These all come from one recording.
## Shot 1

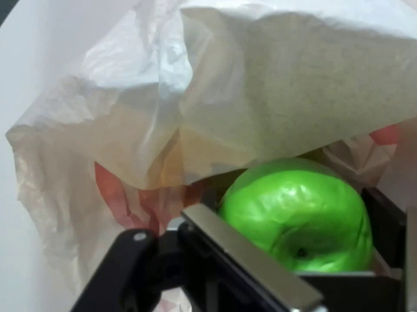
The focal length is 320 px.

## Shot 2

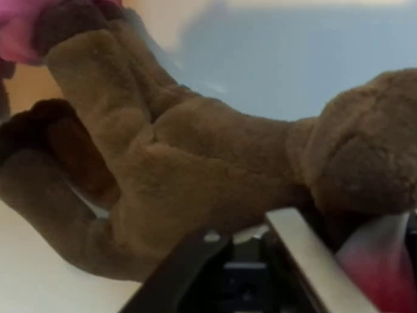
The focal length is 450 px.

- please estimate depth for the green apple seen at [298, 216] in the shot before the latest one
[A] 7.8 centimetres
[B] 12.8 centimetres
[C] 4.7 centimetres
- [B]
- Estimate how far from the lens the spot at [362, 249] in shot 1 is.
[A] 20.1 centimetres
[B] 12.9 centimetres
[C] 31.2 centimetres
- [B]
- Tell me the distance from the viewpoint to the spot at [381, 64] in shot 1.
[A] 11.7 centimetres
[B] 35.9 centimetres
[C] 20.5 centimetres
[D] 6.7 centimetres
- [A]
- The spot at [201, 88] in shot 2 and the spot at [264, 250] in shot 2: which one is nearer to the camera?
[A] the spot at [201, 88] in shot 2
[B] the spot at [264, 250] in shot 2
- [B]
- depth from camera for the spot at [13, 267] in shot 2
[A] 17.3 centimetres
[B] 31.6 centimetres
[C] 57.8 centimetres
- [B]
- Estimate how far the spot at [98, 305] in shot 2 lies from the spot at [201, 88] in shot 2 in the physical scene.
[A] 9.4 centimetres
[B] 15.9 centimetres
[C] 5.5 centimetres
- [B]
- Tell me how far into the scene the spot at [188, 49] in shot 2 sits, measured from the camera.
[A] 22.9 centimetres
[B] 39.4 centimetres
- [A]
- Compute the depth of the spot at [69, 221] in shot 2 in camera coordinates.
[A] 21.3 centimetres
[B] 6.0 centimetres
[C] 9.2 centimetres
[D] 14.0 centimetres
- [A]
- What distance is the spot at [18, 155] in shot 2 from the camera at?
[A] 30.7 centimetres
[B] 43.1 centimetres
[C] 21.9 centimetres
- [C]
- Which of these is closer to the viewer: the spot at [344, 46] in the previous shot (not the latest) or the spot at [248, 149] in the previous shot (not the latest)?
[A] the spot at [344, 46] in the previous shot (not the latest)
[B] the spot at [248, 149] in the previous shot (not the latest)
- [A]
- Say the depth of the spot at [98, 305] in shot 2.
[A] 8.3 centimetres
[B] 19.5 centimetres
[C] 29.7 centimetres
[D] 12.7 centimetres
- [C]
